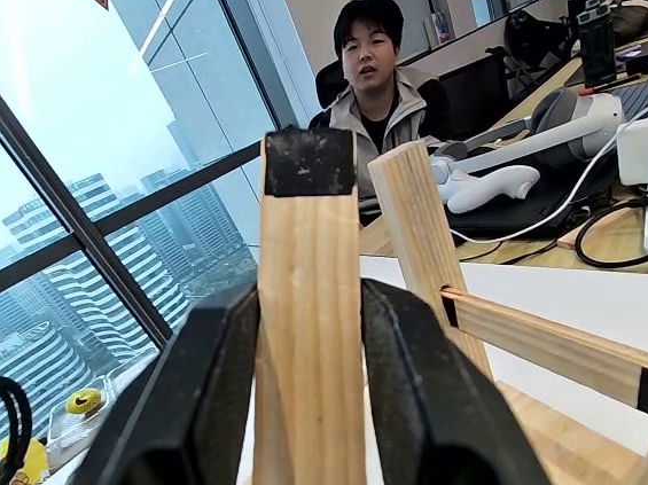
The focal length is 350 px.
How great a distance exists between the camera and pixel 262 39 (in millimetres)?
1643

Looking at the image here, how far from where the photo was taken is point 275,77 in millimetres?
1713

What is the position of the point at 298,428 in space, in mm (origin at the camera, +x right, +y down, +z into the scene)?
(-6, 47, 84)

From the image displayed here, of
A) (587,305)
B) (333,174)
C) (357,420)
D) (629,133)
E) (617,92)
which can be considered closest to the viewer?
(357,420)

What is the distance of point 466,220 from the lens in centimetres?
57.0

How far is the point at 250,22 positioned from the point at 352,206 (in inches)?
72.28

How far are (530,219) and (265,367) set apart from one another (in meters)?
0.516

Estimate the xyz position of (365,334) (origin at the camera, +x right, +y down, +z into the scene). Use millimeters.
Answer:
(11, 24, 90)

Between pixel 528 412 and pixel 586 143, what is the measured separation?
1.569 ft

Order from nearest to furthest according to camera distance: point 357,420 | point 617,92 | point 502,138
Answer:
point 357,420
point 502,138
point 617,92

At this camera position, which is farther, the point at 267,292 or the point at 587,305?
the point at 587,305

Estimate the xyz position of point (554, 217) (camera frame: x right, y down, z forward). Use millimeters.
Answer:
(311, -33, 489)

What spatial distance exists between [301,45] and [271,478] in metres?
1.722

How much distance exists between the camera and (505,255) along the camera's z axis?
497mm

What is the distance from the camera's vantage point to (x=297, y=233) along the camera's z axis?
0.097 metres

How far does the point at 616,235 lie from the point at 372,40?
0.832m

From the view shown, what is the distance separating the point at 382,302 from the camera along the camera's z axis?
8.2 cm

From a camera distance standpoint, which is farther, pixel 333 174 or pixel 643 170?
pixel 643 170

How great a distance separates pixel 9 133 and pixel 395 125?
127.8cm

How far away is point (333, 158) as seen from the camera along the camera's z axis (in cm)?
10.6

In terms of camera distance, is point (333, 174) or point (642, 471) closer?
point (333, 174)

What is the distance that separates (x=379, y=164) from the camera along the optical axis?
21.9 centimetres

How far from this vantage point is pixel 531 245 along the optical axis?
48.9 centimetres
